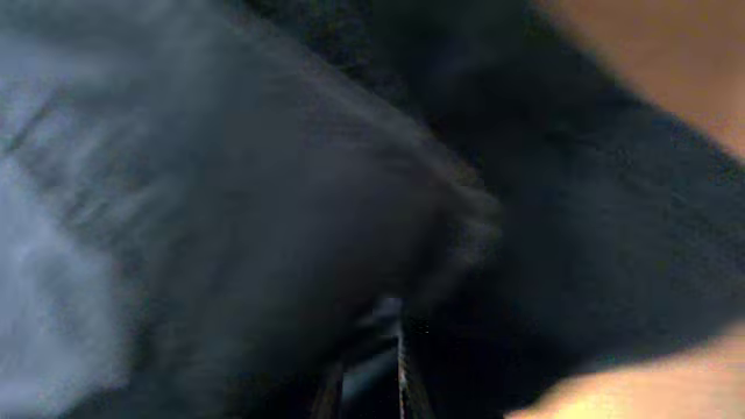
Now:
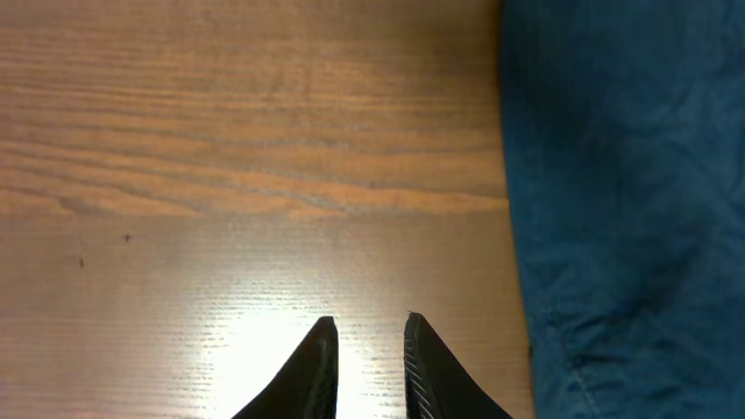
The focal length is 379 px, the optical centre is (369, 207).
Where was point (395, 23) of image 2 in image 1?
out of view
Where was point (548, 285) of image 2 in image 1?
out of view
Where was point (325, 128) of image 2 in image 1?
out of view
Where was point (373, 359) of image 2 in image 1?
out of view
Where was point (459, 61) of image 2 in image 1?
out of view
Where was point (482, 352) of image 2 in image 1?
out of view
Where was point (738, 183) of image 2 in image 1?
out of view
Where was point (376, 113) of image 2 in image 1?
out of view
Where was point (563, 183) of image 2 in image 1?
out of view
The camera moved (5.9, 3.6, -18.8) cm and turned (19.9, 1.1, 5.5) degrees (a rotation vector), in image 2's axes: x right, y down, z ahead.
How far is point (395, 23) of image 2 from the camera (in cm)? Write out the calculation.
Match in image 1: out of view, so can't triangulate
Depth by eye ≈ 27.5 cm
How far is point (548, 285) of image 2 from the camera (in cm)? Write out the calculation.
Match in image 1: out of view, so can't triangulate
Depth by eye ≈ 28.1 cm
